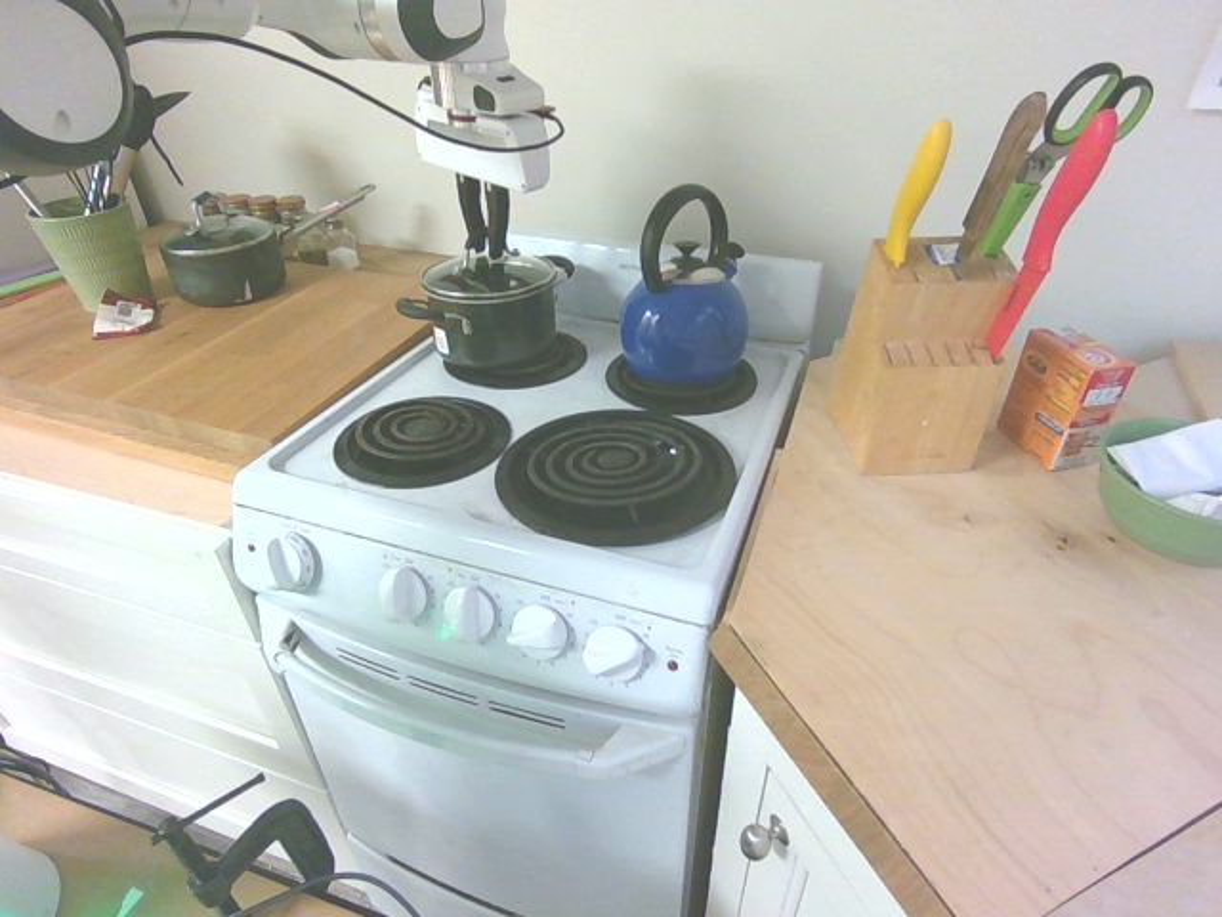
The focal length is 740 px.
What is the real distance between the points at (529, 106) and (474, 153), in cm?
9.4
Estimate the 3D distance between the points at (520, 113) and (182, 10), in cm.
34.7
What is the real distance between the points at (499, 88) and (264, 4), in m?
0.216
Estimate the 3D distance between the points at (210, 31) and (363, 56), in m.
0.233
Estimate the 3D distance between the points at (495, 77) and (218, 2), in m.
0.318
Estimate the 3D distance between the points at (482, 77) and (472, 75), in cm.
1.0
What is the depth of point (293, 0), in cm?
66.9
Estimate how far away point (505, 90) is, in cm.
74.5
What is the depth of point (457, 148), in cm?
83.9
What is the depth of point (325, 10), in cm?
68.0
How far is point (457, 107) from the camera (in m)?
0.777
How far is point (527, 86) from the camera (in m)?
0.761
